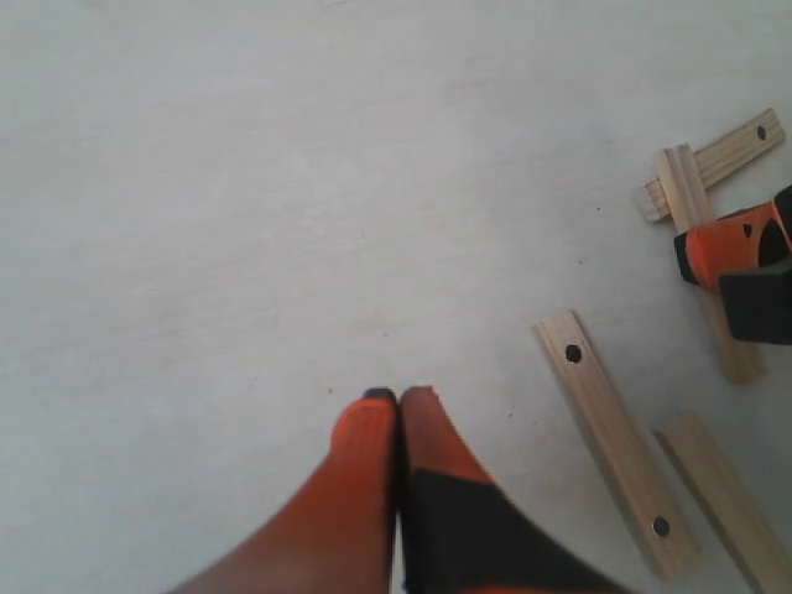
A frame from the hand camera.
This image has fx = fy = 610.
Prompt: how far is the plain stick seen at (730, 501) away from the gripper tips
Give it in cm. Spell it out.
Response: twenty-one centimetres

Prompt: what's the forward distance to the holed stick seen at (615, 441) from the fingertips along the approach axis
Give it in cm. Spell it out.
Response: eleven centimetres

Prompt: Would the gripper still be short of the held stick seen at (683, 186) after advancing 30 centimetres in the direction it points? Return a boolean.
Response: false

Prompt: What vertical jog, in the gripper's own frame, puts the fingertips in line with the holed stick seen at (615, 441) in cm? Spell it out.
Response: down by nine centimetres

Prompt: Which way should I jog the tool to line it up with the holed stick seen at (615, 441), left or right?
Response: right

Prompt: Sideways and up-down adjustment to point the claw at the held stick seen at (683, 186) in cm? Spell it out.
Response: right by fourteen centimetres; up by zero centimetres

